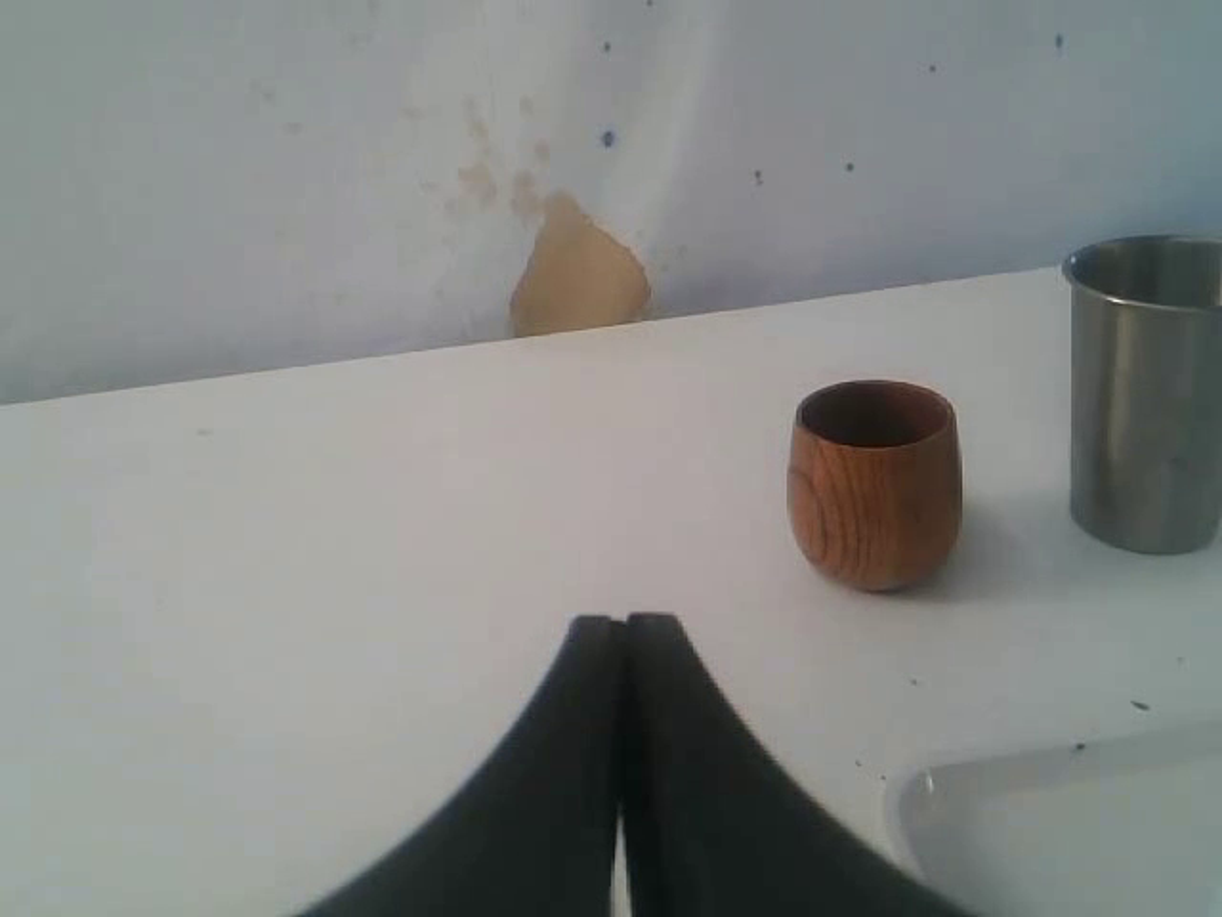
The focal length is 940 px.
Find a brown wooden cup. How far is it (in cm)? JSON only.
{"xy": [877, 484], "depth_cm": 37.9}
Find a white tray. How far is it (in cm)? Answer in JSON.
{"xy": [1070, 831], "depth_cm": 30.0}
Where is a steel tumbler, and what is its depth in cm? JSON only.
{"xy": [1150, 392], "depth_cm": 37.5}
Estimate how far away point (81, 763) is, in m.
0.38
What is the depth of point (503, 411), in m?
0.62
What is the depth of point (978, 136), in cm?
72.1
